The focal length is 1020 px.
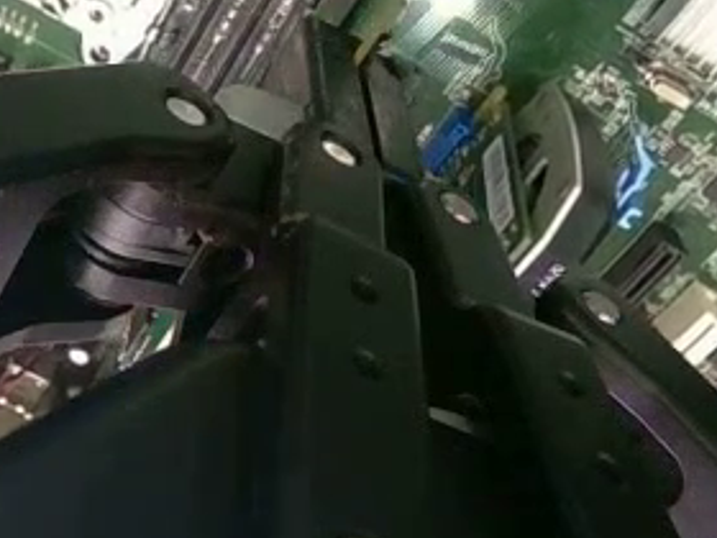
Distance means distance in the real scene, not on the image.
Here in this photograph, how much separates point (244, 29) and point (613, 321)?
0.481 ft

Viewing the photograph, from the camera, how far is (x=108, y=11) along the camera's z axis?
0.239 m

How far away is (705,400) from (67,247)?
0.071m

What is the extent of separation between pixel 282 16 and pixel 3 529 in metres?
0.191

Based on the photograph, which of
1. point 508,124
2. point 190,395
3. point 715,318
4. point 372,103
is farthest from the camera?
point 715,318

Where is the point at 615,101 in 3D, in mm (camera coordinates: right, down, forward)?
(62, -41, 250)

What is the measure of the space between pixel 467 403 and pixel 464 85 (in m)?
0.161

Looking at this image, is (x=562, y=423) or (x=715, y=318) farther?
(x=715, y=318)

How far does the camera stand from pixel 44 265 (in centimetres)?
10.5

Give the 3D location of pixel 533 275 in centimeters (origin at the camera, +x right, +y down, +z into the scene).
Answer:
(3.3, 0.1, 19.7)

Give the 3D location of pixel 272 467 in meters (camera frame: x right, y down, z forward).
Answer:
(-0.006, 0.014, 0.073)

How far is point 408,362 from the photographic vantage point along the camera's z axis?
0.089 metres

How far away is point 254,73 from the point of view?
251 millimetres

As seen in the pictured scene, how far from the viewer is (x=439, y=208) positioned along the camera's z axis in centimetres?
13.4

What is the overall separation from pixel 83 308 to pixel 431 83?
161mm

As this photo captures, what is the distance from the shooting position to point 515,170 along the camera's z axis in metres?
0.212

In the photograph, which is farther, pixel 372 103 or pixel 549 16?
pixel 549 16

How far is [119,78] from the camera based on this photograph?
0.378ft

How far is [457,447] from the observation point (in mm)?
95

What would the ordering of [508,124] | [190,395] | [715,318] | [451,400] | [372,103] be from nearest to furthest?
[190,395] → [451,400] → [372,103] → [508,124] → [715,318]

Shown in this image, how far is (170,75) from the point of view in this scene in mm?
121

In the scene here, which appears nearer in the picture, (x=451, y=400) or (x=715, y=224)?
(x=451, y=400)
